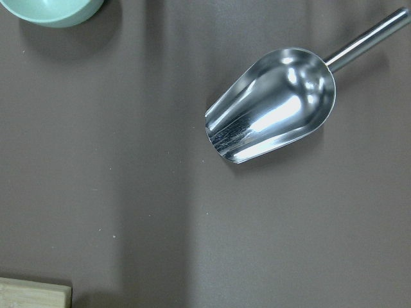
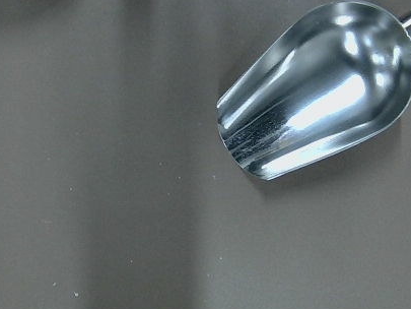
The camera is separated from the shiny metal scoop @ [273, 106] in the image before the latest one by 32.6 cm.
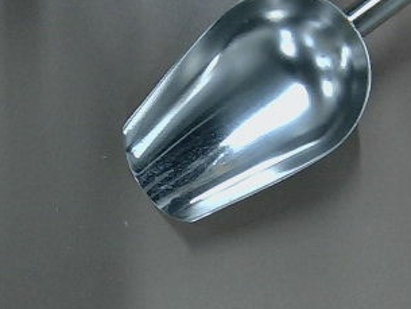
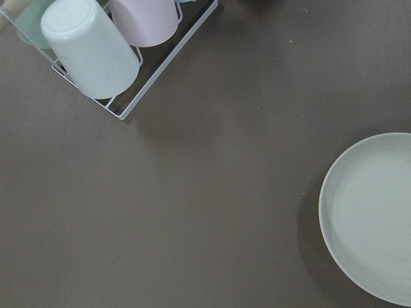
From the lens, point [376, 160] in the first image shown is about 34.3 cm away.
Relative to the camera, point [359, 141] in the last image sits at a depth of 39.0 cm.
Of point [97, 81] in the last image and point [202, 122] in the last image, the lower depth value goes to point [97, 81] in the last image.
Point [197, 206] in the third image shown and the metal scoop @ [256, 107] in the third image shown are 6.5 cm apart.
